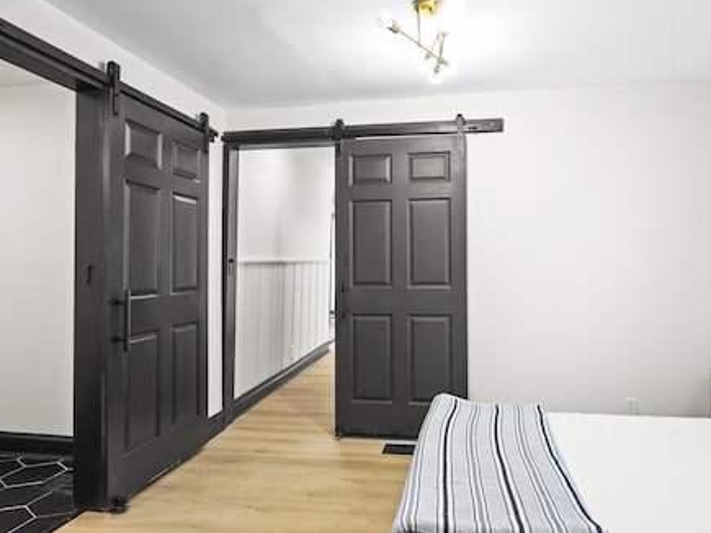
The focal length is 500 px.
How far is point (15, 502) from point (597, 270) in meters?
3.89

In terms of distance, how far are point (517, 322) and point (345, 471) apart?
5.25 feet

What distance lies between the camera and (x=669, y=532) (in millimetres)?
1524

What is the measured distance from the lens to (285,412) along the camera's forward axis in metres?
4.53

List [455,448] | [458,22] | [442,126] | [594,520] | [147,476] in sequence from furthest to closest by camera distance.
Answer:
[442,126] > [147,476] > [458,22] > [455,448] > [594,520]

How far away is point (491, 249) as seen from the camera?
373 cm

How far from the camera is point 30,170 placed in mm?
3649

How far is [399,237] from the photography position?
3813 mm

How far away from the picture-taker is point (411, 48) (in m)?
2.91

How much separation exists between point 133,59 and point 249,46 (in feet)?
2.41

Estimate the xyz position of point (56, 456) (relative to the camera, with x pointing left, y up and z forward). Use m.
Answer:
(2.03, -1.30, 3.66)

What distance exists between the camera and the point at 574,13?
2.45 m

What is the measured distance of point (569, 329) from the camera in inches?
142

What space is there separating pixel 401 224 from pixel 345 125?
920 millimetres

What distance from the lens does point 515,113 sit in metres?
3.67

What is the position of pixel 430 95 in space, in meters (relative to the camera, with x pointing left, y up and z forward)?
(-0.58, 1.31, 3.78)

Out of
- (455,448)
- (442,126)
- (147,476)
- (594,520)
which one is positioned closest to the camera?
(594,520)

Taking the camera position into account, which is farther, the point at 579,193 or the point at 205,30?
the point at 579,193

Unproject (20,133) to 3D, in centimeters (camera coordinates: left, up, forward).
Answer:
(230, 93, 364)

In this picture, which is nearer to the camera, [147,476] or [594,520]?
[594,520]

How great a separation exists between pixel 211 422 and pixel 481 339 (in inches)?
84.1

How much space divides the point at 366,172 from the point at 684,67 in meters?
2.27
